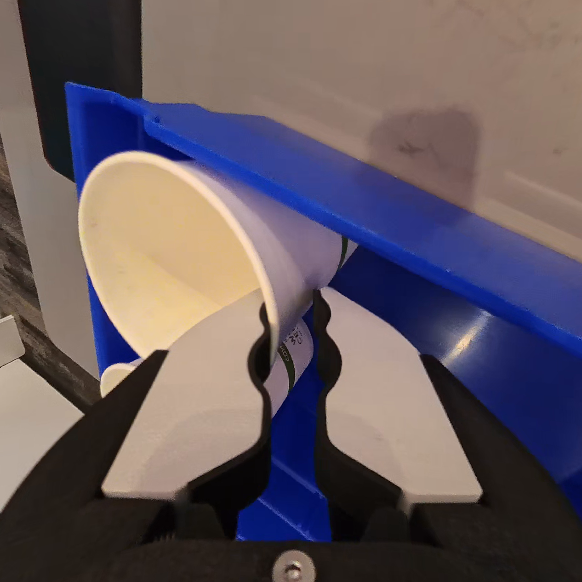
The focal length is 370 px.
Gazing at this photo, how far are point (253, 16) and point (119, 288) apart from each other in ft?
0.480

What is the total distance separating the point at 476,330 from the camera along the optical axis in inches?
7.52

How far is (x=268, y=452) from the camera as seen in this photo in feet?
0.240

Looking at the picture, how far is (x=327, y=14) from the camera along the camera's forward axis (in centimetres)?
17.2

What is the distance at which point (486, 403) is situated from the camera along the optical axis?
0.203 metres

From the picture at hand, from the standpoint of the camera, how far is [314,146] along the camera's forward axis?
0.177 metres

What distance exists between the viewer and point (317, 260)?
0.132m

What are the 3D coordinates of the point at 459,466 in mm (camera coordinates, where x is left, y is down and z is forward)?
(-31, 33, 65)

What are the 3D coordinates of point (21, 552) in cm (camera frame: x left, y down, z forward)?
(3.9, 3.9, 5.3)

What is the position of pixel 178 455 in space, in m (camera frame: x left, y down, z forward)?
(0.021, 0.031, 0.067)

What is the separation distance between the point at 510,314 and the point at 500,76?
11.5 cm

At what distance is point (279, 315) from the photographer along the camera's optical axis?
0.110 meters

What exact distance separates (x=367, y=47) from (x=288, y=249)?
0.112 m

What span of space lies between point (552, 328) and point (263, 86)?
182 millimetres

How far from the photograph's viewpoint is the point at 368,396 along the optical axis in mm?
81

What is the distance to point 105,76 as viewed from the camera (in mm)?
258

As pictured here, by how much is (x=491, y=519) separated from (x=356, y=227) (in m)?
0.066
